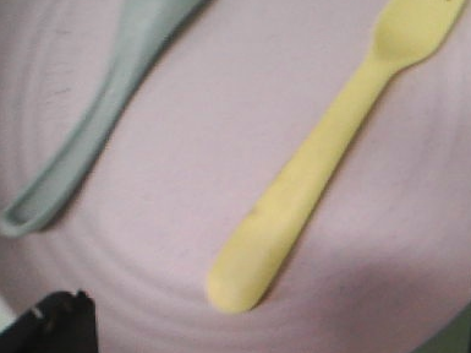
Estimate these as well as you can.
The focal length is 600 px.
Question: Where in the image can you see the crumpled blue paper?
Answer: Crumpled blue paper not visible.

